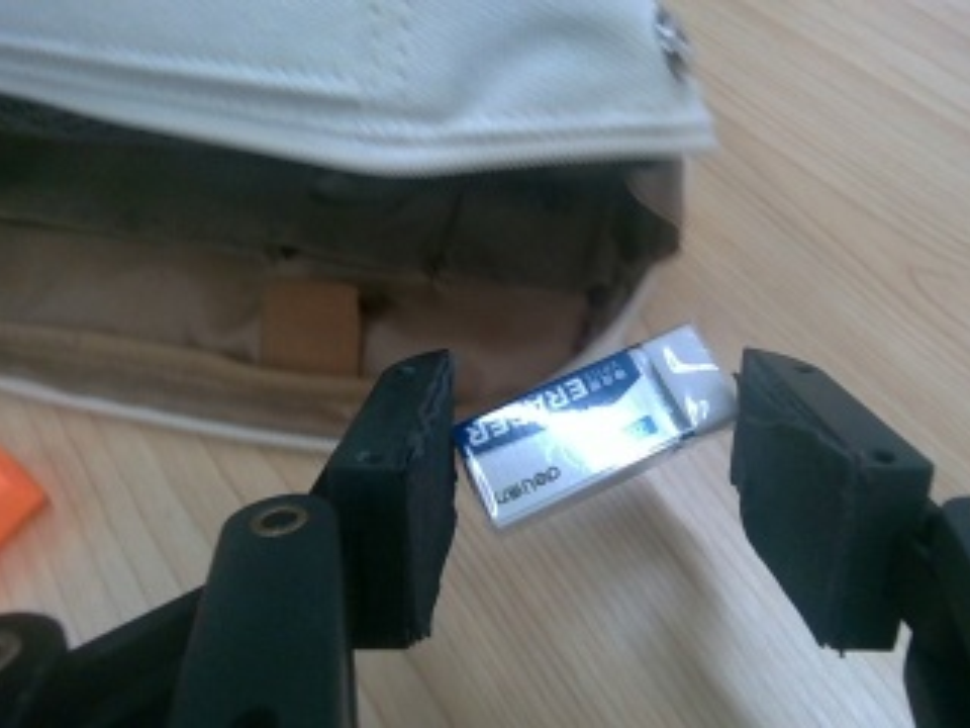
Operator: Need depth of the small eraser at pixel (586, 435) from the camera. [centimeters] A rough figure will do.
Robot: about 9 cm
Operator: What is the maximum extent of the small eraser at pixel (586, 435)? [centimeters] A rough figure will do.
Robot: about 4 cm
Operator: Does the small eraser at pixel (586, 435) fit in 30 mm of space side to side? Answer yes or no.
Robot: yes
